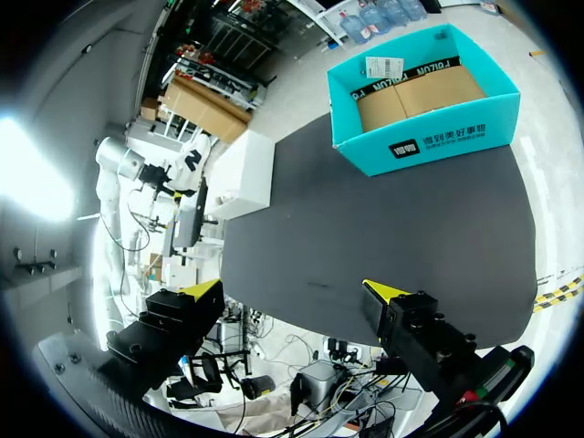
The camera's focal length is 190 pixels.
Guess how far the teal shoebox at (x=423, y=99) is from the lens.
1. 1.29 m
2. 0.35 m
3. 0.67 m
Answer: 2
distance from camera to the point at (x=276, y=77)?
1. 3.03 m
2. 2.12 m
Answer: 1
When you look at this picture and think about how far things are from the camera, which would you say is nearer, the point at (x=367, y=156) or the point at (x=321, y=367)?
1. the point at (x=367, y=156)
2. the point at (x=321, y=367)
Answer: 1
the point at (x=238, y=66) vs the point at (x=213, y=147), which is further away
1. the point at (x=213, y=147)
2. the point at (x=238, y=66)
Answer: 1
